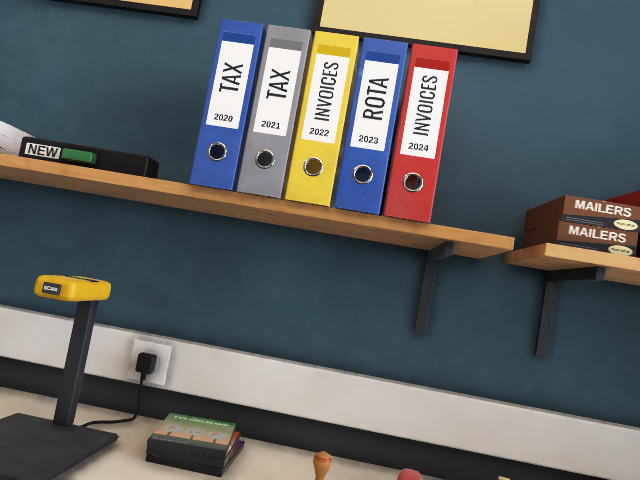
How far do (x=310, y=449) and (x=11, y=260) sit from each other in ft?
2.61

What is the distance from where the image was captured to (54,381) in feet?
3.88

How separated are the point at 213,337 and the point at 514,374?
25.30 inches

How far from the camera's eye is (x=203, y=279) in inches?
46.84

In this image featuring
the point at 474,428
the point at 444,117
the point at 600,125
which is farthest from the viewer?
the point at 600,125

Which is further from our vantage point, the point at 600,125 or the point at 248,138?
the point at 600,125

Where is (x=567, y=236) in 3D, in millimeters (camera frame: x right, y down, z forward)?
(418, -6, 910)

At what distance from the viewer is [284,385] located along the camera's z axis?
111.5 centimetres

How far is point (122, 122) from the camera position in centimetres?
123.8

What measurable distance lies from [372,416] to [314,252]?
0.36 m

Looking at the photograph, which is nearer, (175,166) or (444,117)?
(444,117)

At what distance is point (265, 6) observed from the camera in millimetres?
1234

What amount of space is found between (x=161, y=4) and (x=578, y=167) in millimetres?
996

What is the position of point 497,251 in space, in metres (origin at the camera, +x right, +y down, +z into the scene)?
(0.310, 0.020, 0.942)

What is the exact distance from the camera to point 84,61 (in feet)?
4.13

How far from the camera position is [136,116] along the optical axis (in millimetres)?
1236

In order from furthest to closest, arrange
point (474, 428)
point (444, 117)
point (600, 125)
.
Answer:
1. point (600, 125)
2. point (474, 428)
3. point (444, 117)

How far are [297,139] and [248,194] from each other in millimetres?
127

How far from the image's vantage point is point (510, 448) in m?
1.07

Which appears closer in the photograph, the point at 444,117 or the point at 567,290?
the point at 444,117

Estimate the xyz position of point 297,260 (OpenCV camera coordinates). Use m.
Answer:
(-0.049, 0.045, 1.176)

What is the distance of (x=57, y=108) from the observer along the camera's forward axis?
1254 millimetres

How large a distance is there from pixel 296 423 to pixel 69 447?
1.458 feet
